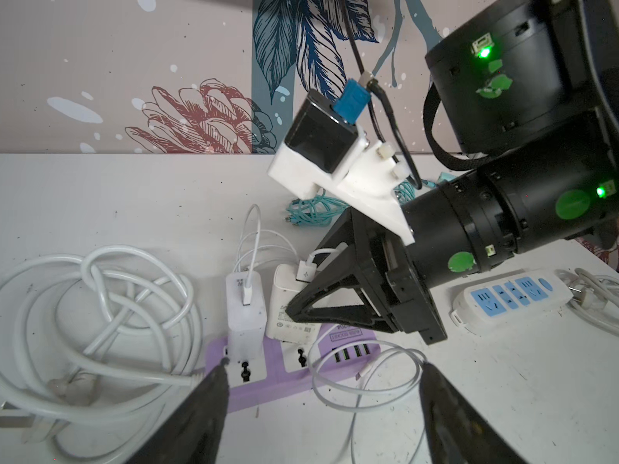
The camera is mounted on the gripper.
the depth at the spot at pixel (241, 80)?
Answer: ~48.6 centimeters.
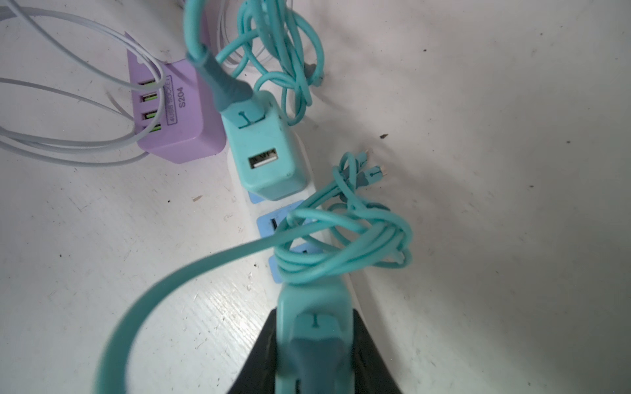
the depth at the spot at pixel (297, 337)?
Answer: ~6.6 centimeters.
